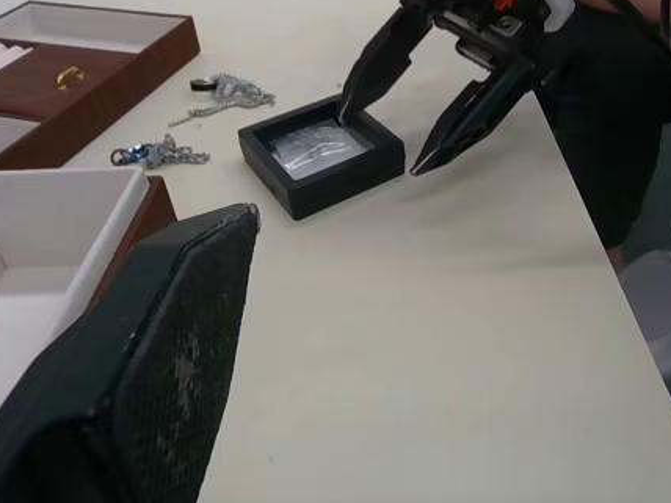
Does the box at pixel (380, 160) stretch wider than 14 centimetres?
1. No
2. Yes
1. No
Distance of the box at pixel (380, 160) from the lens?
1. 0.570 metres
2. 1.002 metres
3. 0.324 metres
3. 0.324 metres
